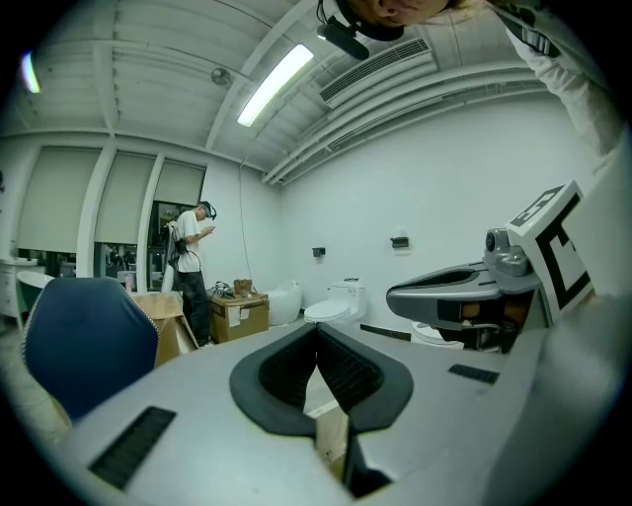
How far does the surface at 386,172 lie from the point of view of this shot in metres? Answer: 1.65 meters.
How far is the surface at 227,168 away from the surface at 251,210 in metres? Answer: 0.94 meters.
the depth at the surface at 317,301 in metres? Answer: 2.33 meters.
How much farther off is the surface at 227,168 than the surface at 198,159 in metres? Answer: 0.38 meters.
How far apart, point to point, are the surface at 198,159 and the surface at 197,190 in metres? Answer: 0.56 meters.
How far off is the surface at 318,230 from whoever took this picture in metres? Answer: 2.39 meters.
